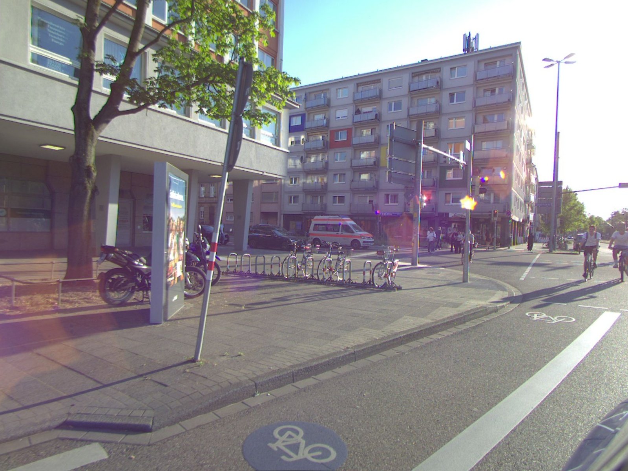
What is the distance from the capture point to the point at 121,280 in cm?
666

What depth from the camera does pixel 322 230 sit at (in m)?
30.5

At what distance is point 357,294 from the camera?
8.63m

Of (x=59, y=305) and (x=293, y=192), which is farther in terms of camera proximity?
(x=293, y=192)

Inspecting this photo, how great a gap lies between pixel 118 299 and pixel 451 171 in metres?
44.4

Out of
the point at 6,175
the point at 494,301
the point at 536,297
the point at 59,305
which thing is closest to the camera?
the point at 59,305

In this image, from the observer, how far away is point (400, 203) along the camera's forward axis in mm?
48357

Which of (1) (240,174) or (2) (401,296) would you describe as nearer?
(2) (401,296)

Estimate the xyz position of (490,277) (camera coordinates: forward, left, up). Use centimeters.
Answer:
(1320, -583, -133)

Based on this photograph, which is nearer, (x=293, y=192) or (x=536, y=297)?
(x=536, y=297)

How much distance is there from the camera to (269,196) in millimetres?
58885

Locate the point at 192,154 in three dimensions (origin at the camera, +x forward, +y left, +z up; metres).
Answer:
(15.74, 5.01, 3.20)

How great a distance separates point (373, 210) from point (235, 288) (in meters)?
41.4

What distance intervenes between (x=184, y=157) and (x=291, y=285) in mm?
8814

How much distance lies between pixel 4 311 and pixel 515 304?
31.0ft

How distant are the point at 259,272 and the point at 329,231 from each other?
18.3m

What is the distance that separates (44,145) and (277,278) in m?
10.0

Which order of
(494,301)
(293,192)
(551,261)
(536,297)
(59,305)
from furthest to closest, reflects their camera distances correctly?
(293,192), (551,261), (536,297), (494,301), (59,305)

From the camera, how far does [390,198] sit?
49243mm

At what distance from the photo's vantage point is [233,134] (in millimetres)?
4204

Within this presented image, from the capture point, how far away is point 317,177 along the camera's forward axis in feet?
182

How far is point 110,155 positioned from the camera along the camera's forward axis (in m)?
15.0

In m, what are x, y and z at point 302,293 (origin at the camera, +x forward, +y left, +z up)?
(8.56, 0.27, -1.23)
